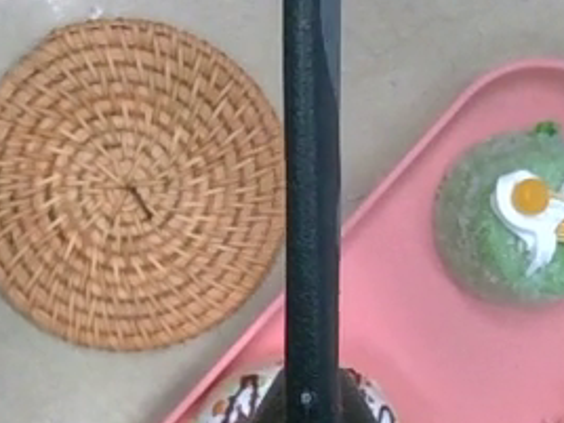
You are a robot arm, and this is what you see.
Input: For this image, is the spot at pixel (493,211) less than 20 inches away from the camera? Return a boolean.
Output: true
Input: Could you tell me how far apart the spot at pixel (213,146) and the spot at pixel (17,379) really are? (in inches)
Output: The spot at pixel (17,379) lies at a distance from the spot at pixel (213,146) of about 3.8 inches.
Input: Tell me how far into the scene the spot at pixel (15,240) sits, measured from the camera. (in inches)
Output: Measured from the camera, the spot at pixel (15,240) is 10.9 inches away.
Input: Estimate the camera's range to the spot at pixel (512,152). (in inches)
Output: The distance from the camera to the spot at pixel (512,152) is 10.7 inches.
